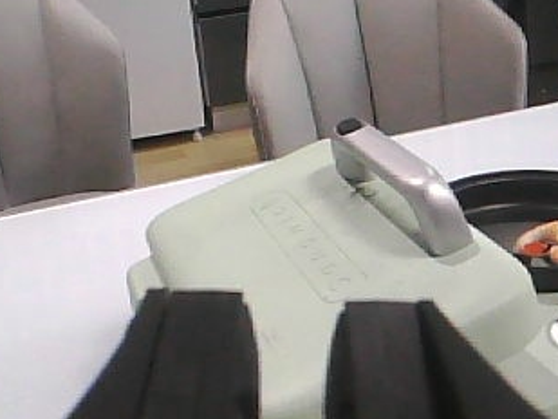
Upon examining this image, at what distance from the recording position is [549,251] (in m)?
0.597

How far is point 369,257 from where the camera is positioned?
484 millimetres

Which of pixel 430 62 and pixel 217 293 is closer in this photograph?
pixel 217 293

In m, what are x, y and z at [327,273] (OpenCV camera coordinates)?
(0.027, 0.035, 0.484)

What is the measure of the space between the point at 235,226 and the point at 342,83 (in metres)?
0.970

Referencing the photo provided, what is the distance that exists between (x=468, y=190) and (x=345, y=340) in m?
0.587

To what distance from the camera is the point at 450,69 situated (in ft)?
4.889

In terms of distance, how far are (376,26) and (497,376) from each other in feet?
4.787

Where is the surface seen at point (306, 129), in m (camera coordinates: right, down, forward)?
(0.045, -0.132, 1.449)

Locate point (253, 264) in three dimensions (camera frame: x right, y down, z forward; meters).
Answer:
(-0.015, 0.032, 0.516)

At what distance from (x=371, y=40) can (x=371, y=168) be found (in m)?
1.040

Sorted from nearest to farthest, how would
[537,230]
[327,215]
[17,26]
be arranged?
1. [327,215]
2. [537,230]
3. [17,26]

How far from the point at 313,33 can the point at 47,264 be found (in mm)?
791

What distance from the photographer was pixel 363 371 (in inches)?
3.90

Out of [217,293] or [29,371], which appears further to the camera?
[29,371]

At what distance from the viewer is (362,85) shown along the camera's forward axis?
4.973 ft

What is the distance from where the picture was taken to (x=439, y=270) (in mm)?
454

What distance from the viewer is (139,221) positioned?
87.7cm

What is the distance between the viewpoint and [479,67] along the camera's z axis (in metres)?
1.463

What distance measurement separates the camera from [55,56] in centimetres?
172.6

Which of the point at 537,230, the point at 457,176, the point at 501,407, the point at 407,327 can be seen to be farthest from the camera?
the point at 457,176

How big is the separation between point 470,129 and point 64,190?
3.340 feet

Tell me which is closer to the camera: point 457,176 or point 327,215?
point 327,215
